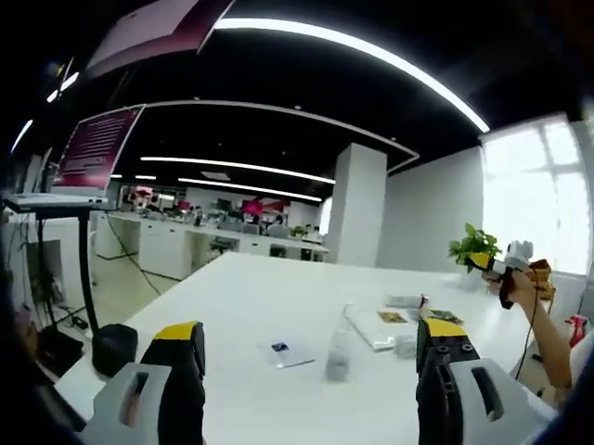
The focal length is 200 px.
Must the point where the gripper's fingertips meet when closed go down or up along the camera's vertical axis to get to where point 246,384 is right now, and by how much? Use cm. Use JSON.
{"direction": "down", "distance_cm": 12.1}

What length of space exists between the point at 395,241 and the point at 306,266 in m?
3.23

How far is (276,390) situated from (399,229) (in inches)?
156.79

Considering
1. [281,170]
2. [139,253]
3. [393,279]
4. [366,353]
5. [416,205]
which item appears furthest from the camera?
[281,170]

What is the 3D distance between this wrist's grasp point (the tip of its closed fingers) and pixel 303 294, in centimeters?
45.7

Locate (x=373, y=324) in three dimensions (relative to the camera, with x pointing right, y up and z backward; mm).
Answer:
(150, -203, -385)

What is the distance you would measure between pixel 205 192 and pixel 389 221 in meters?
4.68

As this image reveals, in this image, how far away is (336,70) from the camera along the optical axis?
167.5 cm

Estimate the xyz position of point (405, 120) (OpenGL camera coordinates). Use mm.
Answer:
(1458, 1659, -2282)

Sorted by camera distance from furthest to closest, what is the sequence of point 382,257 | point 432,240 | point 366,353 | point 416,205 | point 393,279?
point 382,257 → point 416,205 → point 432,240 → point 393,279 → point 366,353

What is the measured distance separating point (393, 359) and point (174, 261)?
2.86 meters

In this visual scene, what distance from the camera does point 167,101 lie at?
196.7 cm

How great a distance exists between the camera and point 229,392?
0.15 meters

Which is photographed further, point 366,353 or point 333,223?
point 333,223

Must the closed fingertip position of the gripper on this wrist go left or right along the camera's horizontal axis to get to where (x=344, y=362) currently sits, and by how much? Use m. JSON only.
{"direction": "right", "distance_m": 0.060}

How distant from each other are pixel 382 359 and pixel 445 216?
3069mm

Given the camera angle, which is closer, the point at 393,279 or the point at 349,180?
the point at 393,279

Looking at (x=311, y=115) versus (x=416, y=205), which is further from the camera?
(x=416, y=205)

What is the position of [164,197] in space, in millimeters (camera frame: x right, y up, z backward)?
(-3707, 961, -4129)

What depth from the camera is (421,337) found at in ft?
0.27

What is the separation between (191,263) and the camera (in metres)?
2.64

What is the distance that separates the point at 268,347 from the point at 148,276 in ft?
9.41

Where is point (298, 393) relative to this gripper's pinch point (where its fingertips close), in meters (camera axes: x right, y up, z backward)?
(-0.006, -0.130, -0.043)

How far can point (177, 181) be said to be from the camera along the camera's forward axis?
455.4 centimetres

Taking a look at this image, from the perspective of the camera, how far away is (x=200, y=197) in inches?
186.73

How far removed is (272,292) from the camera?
53.0cm

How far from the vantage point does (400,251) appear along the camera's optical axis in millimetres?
3525
